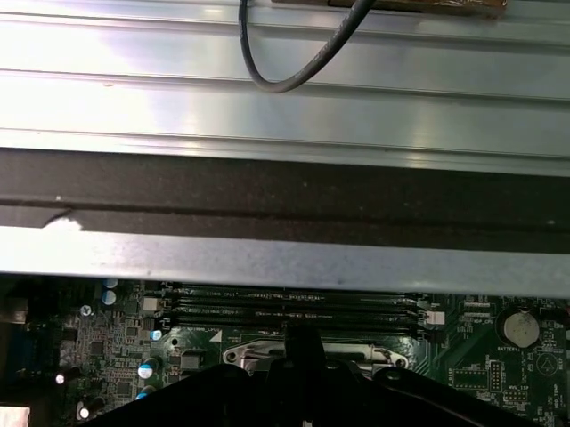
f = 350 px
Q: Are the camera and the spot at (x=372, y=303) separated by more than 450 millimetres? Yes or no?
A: No
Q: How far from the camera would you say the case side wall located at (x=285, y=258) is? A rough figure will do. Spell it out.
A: Fifty-three millimetres
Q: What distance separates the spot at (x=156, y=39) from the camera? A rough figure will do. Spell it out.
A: Two hundred thirty-six millimetres
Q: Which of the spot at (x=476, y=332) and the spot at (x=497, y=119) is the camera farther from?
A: The spot at (x=497, y=119)
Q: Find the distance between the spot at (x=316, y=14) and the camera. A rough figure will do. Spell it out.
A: Two hundred forty-two millimetres
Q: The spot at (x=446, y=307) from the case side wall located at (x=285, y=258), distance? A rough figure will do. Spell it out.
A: One hundred eighty-two millimetres
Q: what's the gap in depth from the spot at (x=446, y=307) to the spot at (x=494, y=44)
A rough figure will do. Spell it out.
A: Forty-one millimetres
